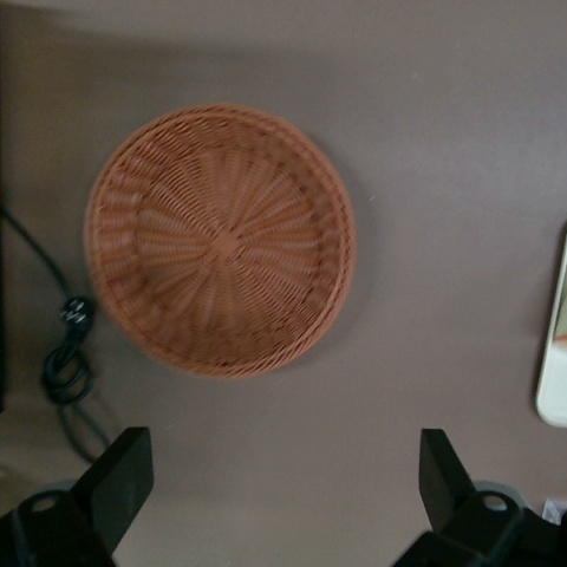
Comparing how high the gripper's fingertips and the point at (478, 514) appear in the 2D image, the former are higher.
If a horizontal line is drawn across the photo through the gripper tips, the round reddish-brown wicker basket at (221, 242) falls above it.
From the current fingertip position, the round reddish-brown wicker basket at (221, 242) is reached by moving 4.1 inches left, 1.7 inches up and 15.1 inches forward.
